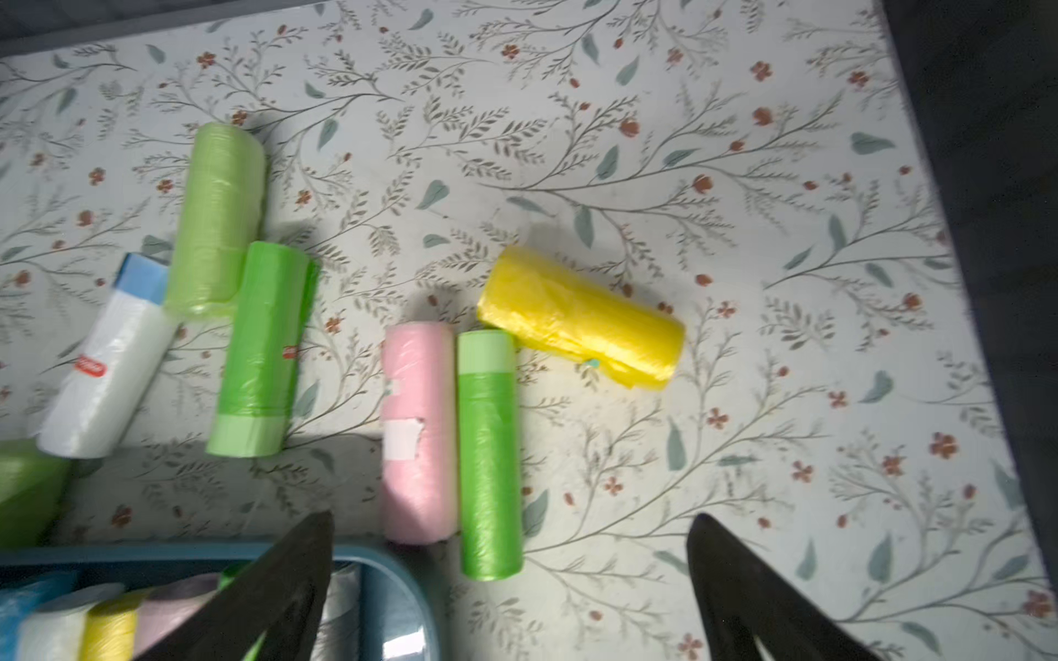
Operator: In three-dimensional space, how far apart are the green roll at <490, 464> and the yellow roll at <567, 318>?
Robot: around 10.1cm
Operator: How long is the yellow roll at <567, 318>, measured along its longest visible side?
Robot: around 13.2cm
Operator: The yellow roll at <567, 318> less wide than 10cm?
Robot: yes
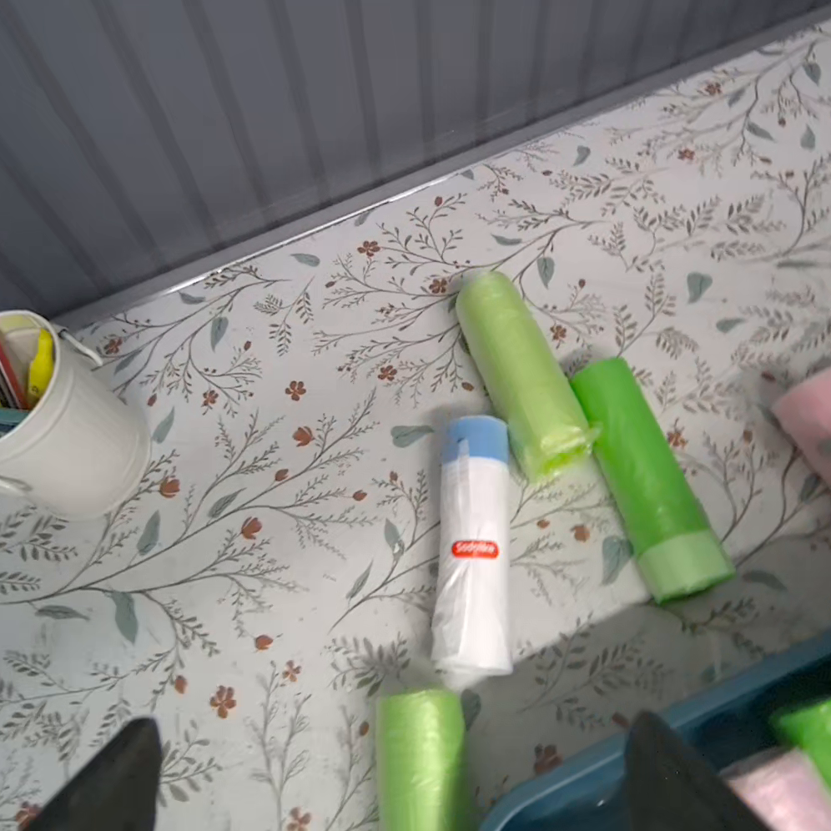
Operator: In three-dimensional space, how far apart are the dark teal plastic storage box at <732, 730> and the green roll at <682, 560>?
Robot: around 8.9cm
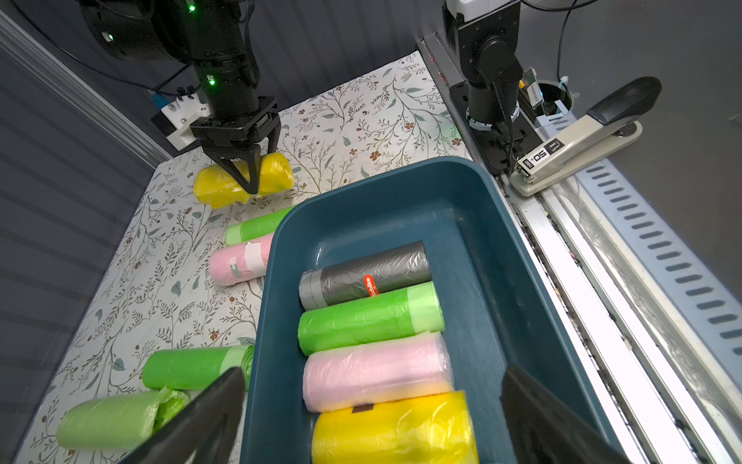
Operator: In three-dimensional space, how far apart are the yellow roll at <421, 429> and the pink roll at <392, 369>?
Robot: around 4.2cm
